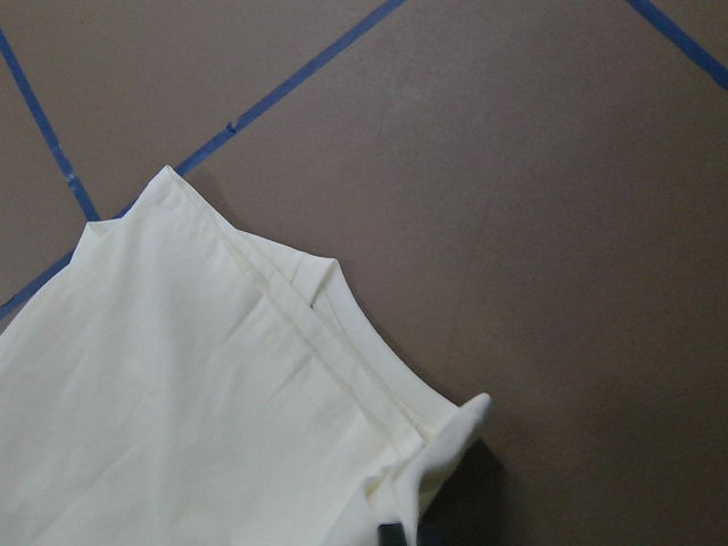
Looking through the camera, the surface at 253,79 is about 397mm away.
The image puts the surface at 228,331 at a depth of 352mm.
Weighing the surface at 664,247 against the surface at 223,85 for camera distance, the nearer is the surface at 664,247.
Along the camera's viewing axis, the surface at 83,243 is 396mm out.
The surface at 46,390 appears at a camera distance of 375mm.
The surface at 73,201 appears at a camera distance of 412mm.
